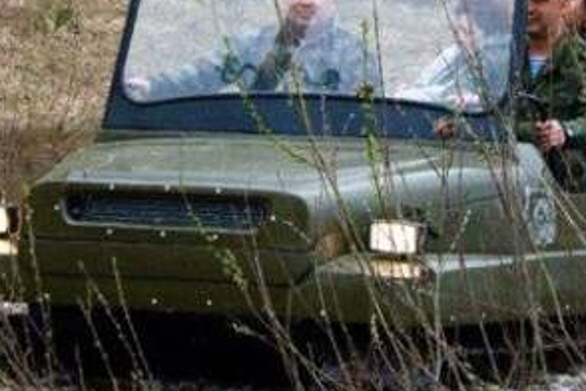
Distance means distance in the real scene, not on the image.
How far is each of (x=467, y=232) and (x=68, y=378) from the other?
173cm

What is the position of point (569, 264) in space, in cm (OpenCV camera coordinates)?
(87, 22, 1742)

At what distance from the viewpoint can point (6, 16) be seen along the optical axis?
36.8 m

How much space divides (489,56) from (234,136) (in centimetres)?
90

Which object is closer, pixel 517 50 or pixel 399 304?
pixel 399 304

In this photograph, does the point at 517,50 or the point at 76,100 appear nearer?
the point at 517,50

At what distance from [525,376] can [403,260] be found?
15.6 feet

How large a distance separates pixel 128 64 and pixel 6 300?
223cm

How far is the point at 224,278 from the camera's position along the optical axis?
16303 millimetres

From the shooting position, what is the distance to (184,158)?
17304 millimetres

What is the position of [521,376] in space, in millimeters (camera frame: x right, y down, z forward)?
(418, 330, 10080)

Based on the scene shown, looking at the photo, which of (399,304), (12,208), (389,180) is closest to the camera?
(389,180)

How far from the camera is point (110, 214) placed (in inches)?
656

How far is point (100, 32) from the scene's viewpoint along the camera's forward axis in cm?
3697

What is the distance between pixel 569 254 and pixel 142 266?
154 cm

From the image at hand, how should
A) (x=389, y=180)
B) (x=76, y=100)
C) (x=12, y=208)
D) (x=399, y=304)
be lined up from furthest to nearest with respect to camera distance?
(x=76, y=100), (x=12, y=208), (x=399, y=304), (x=389, y=180)

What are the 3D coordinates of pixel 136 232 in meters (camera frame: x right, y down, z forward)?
(-0.47, 0.11, 16.52)

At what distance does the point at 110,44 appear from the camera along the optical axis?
36641 millimetres

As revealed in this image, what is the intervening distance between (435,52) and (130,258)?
2.30m

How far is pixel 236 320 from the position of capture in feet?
54.4

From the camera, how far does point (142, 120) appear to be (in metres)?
19.1

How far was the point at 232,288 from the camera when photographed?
53.6 feet

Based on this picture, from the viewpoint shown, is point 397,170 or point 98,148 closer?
point 397,170
